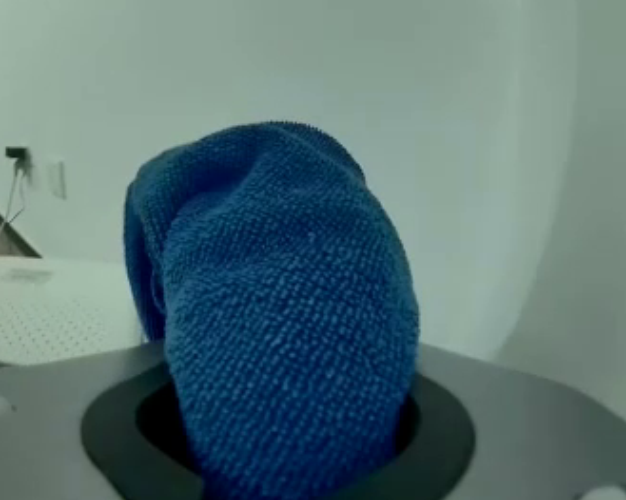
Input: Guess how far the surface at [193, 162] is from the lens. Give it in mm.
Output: 73
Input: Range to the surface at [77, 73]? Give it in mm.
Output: 410
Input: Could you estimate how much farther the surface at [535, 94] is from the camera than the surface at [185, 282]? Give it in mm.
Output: 147
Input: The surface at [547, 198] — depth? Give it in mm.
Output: 238
